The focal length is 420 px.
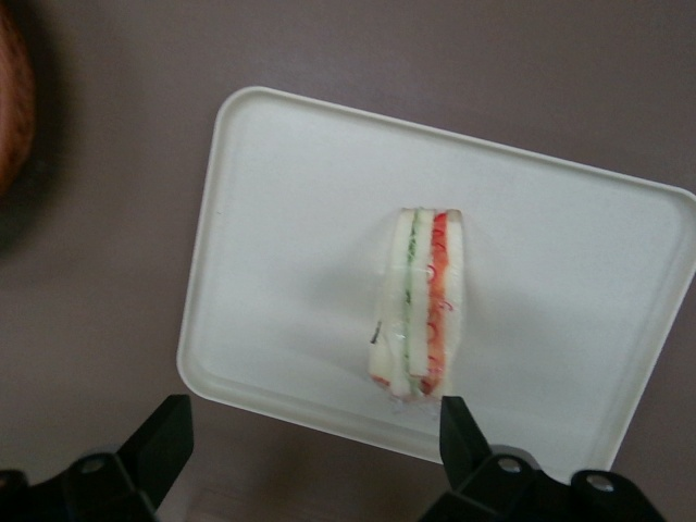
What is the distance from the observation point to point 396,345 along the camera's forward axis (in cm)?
28.5

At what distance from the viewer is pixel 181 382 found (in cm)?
38.4

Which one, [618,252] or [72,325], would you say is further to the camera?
[72,325]

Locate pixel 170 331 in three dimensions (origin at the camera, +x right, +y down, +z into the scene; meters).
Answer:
(-0.161, 0.058, 0.375)

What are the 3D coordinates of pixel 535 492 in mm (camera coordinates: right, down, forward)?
(43, 53, 98)

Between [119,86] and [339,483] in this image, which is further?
[339,483]

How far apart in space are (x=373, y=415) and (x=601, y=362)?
0.633 feet

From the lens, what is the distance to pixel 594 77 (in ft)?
0.992

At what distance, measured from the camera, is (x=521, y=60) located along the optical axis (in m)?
0.305

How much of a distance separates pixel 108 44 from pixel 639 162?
418mm

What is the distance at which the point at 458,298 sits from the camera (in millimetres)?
275

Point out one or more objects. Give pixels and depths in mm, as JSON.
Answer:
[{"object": "sandwich", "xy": [422, 306], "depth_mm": 276}]

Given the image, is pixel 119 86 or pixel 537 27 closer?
pixel 537 27

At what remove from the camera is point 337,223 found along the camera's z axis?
34.1cm

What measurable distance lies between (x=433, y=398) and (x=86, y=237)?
319 mm

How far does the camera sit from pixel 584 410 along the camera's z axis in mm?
347

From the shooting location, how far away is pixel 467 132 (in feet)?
1.043

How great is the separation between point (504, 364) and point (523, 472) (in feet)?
0.861
